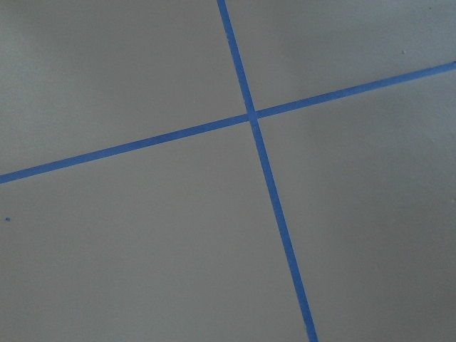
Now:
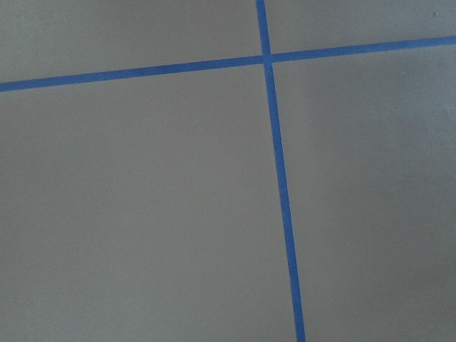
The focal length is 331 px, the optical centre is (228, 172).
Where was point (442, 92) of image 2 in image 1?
[423, 122]
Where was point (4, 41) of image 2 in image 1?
[12, 134]
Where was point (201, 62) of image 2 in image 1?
[192, 127]
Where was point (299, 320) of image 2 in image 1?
out of view
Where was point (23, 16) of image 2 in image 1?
[27, 110]
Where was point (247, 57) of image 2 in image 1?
[233, 117]
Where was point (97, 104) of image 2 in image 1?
[101, 179]
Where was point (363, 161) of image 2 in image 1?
[358, 198]
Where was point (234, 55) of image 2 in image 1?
[221, 117]
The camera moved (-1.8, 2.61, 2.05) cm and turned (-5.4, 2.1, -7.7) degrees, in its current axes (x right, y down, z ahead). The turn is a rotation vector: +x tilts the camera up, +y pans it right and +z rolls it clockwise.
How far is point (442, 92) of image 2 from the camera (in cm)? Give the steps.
In image 1: (423, 122)
Lens distortion: small
With the camera's turn undone = (423, 122) rotated by (5.4, -2.1, 7.7) degrees = (417, 117)
Shift in x = 417 − 442 = -25 px
Pixels from centre = 417 − 228 = 189 px
Depth = (focal length × move right − pixels from centre × move ahead) ÷ shift = (331 × (-1.8) − 189 × 2.05) ÷ (-25) = (-595.8 − 387.45) ÷ (-25) = -983.25 ÷ (-25) = 39.3 cm
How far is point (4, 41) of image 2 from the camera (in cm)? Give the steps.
In image 1: (12, 134)
Lens distortion: small
With the camera's turn undone = (12, 134) rotated by (5.4, -2.1, 7.7) degrees = (-1, 70)
Shift in y = 70 − 41 = 29 px
Pixels from centre = 70 − 172 = -102 px
Depth = (focal length × move down − pixels from centre × move ahead) ÷ shift = (331 × 2.61 − (-102) × 2.05) ÷ 29 = (863.91 − (-209.1)) ÷ 29 = 1073.01 ÷ 29 = 37.0 cm
